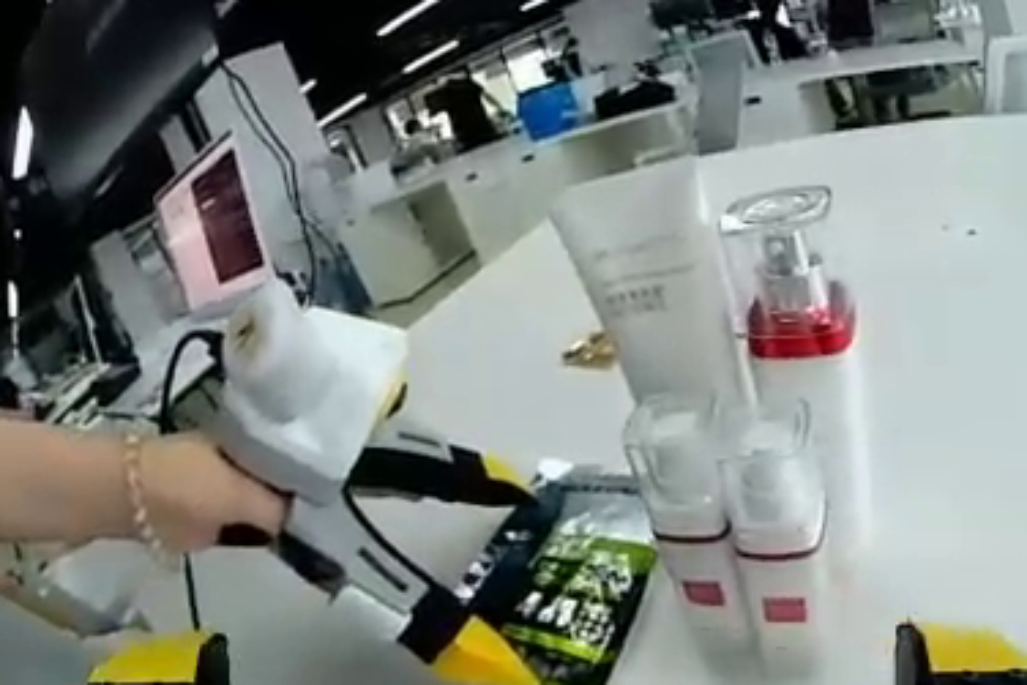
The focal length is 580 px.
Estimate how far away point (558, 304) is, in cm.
65.9
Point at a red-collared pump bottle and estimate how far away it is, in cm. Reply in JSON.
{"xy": [801, 320], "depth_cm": 18.0}
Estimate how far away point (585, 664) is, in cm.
24.5
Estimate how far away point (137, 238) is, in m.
4.091
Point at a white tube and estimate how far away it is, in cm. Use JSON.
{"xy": [637, 233], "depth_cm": 20.2}
